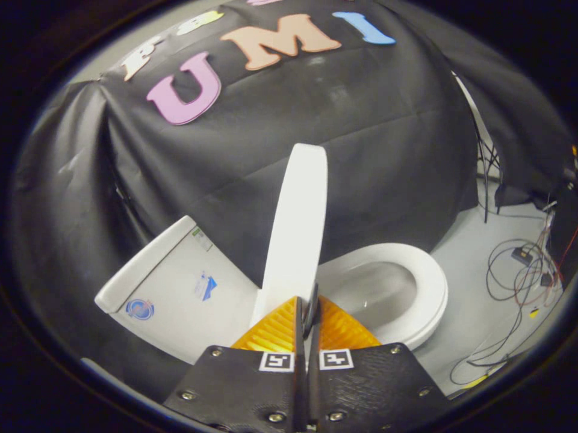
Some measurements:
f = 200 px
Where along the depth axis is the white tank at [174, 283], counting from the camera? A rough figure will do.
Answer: 0.31 meters
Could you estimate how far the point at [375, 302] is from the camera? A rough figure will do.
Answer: 0.41 meters
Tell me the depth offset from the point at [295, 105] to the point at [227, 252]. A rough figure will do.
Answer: 0.24 meters
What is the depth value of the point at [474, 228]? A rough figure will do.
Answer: 0.69 meters
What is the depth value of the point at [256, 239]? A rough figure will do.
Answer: 0.75 meters
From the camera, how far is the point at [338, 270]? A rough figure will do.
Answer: 0.43 meters
